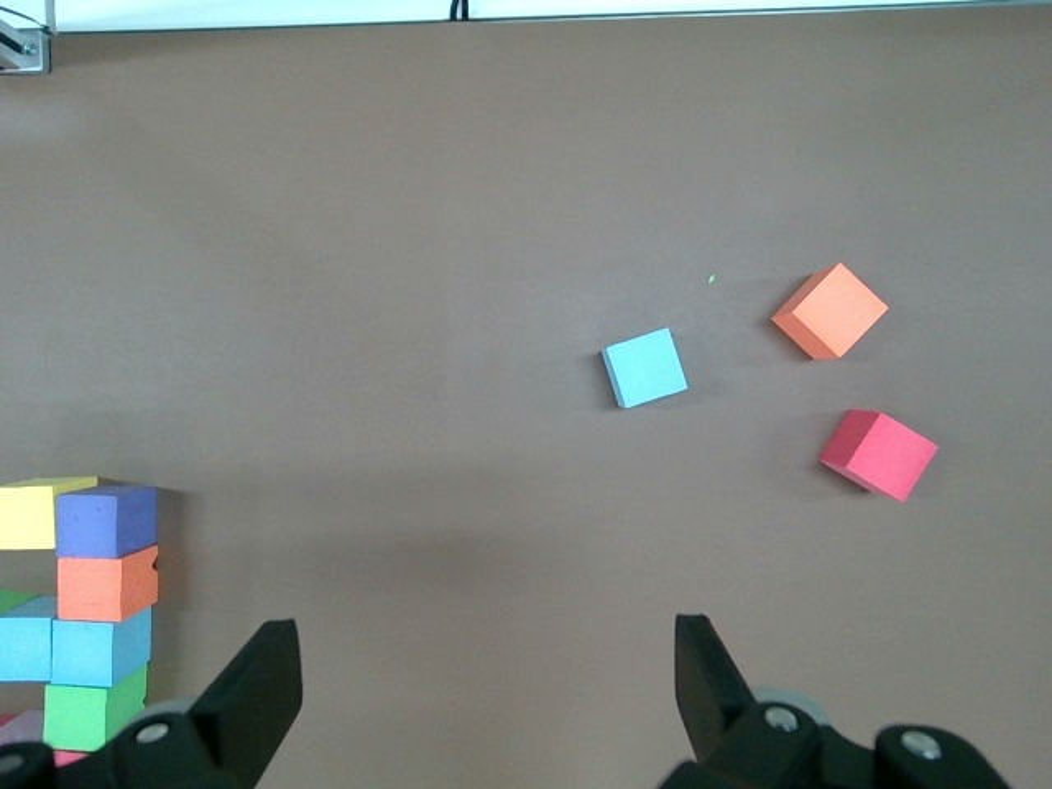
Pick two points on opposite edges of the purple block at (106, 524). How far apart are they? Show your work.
Actual span: about 6.6 cm
Edges: (106, 487), (106, 558)
Span in pixels = 558 - 487 = 71 px
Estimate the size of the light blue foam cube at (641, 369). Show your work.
Actual span: about 6.1 cm
Edges: (612, 380), (677, 358)
Span in pixels = sqrt((677 - 612)^2 + (380 - 358)^2) = 69 px
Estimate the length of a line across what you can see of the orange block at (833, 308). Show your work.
Actual span: about 7.5 cm
Edges: (800, 344), (860, 281)
Span in pixels = sqrt((860 - 800)^2 + (344 - 281)^2) = 87 px
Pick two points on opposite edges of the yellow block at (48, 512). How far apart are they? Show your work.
Actual span: about 6.6 cm
Edges: (47, 478), (50, 547)
Span in pixels = sqrt((50 - 47)^2 + (547 - 478)^2) = 69 px
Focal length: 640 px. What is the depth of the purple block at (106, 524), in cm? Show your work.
Distance from the camera = focal length * actual span / span in pixels = 640 * 6.6 / 71 = 59.5 cm
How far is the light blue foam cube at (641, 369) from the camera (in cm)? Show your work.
Distance from the camera = focal length * actual span / span in pixels = 640 * 6.1 / 69 = 56.6 cm
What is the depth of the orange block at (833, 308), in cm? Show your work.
Distance from the camera = focal length * actual span / span in pixels = 640 * 7.5 / 87 = 55.2 cm
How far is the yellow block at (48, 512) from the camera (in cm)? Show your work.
Distance from the camera = focal length * actual span / span in pixels = 640 * 6.6 / 69 = 61.2 cm
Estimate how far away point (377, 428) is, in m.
0.64
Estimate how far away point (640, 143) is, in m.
0.62
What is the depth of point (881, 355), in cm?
62.1
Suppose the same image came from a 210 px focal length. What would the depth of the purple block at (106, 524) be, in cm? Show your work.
Distance from the camera = focal length * actual span / span in pixels = 210 * 6.6 / 71 = 19.5 cm
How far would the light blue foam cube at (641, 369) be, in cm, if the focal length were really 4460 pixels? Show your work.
Distance from the camera = focal length * actual span / span in pixels = 4460 * 6.1 / 69 = 394.3 cm
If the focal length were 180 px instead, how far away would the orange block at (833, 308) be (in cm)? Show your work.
Distance from the camera = focal length * actual span / span in pixels = 180 * 7.5 / 87 = 15.5 cm
